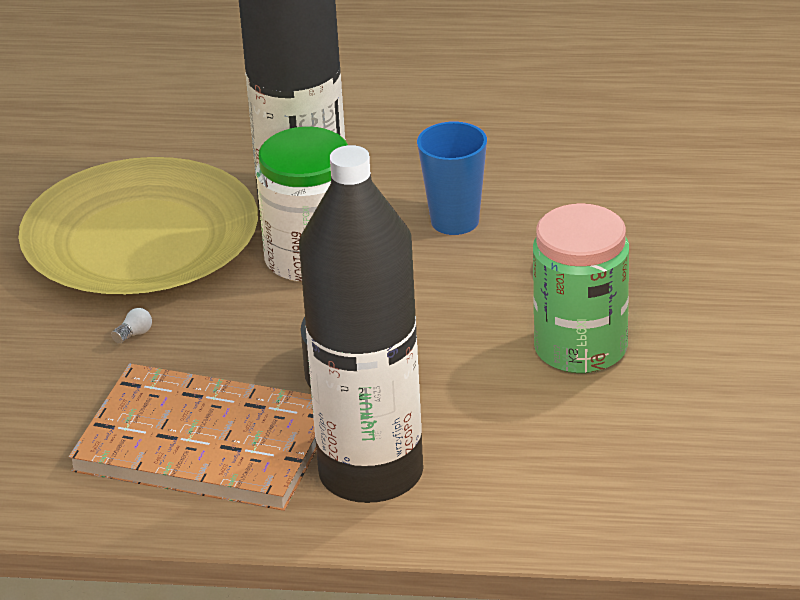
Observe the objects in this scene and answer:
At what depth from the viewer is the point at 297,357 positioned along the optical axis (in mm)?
2140

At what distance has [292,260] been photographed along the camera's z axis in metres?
2.209

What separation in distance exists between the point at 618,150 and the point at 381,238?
595mm

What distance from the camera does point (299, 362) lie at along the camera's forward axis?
2134mm

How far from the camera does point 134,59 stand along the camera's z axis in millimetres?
2566

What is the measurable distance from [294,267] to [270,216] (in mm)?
54

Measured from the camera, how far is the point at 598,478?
1991 mm

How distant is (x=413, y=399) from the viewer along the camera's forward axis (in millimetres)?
1945

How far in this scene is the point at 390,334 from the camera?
6.185 ft

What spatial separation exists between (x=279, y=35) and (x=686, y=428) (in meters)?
0.510

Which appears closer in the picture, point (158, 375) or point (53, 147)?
point (158, 375)

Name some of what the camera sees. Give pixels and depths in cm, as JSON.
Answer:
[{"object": "jar", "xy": [581, 288], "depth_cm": 204.1}, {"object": "bulb", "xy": [132, 325], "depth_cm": 215.9}]

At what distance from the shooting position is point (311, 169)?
85.07 inches

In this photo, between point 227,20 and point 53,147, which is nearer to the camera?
point 53,147

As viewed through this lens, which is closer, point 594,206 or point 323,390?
point 323,390

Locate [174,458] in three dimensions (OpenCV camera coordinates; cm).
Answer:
(-18.8, 13.2, 201.1)

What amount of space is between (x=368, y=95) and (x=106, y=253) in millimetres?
364

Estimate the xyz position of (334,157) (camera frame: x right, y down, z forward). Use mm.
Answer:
(-50, -108, 1829)
